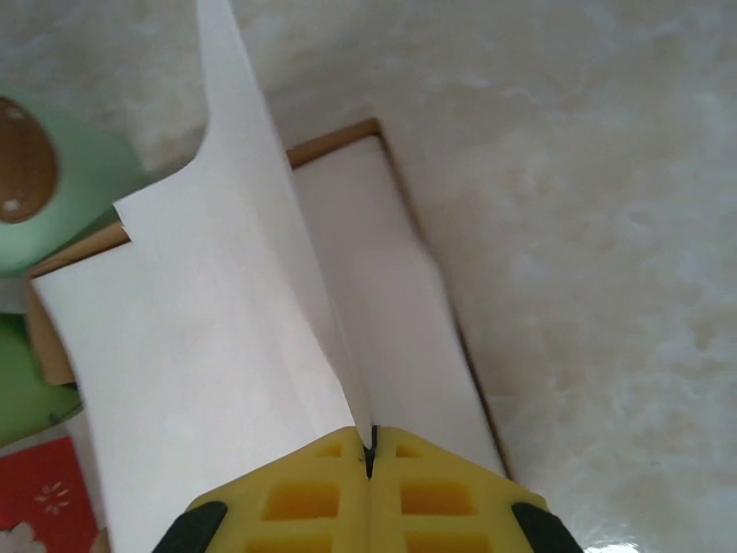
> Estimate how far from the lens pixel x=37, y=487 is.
Its depth is about 26.2 centimetres.
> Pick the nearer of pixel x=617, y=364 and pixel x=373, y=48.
Going with pixel x=617, y=364.
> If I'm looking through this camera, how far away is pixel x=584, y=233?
Around 23.6 centimetres.
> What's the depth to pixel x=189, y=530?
Depth: 5.7 centimetres.
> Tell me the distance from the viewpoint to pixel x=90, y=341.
24.1 centimetres from the camera.
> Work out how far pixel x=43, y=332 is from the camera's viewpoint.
Looks like 23.8 centimetres.
